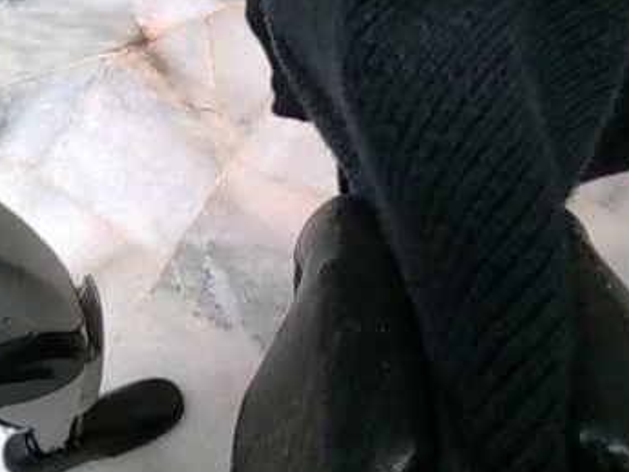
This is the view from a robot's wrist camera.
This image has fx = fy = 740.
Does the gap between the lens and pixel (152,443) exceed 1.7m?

nope

